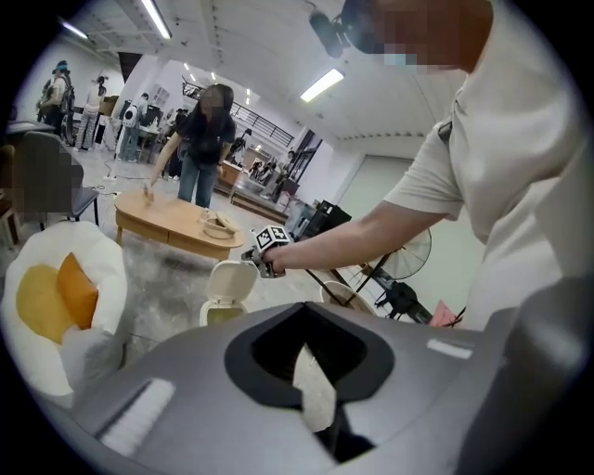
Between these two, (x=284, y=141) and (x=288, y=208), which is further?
(x=284, y=141)

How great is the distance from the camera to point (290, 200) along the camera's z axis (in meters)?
3.956

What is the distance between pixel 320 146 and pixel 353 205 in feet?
10.566

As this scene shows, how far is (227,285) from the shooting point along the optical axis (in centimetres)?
52.2

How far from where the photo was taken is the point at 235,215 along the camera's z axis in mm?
2472

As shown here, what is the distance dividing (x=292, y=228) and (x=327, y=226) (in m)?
1.250

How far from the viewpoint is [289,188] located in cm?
420.7

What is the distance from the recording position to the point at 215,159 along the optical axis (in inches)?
42.44

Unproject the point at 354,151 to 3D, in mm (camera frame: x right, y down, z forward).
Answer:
(1403, -2141, 3123)

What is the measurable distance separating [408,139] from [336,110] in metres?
1.585

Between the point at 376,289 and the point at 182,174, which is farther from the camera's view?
the point at 376,289

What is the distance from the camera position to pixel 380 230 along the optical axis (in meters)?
0.279

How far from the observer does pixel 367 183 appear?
2.772 meters

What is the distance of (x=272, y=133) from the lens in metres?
5.235

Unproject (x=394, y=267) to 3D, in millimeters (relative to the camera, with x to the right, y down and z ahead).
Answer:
(1078, 361, 1377)

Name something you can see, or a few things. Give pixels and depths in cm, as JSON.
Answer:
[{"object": "bin", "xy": [221, 307], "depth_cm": 53.0}]

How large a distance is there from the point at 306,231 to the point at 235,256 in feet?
3.998

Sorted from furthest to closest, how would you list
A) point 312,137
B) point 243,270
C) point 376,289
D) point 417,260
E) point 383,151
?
point 312,137
point 383,151
point 376,289
point 417,260
point 243,270
